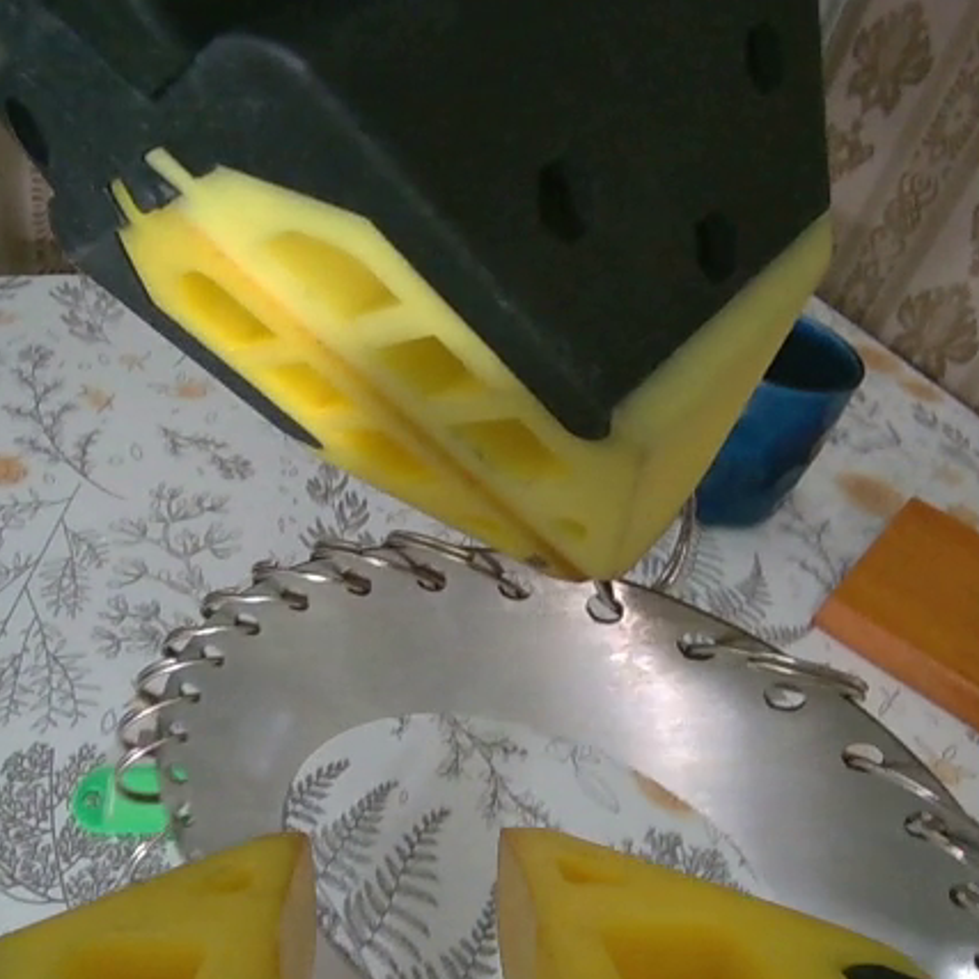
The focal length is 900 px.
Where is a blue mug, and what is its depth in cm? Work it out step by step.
Position in the image: (785, 441)
Opposite edges: (723, 523), (838, 335)
Apparent span = √((838 - 723)² + (523 - 335)²) = 220 px
True span ≈ 10.5 cm
Distance from the camera = focal length × true span / apparent span = 900 × 10.5 / 220 = 43.0 cm
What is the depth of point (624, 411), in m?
0.068
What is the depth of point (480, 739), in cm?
32.6
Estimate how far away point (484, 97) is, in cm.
5.6
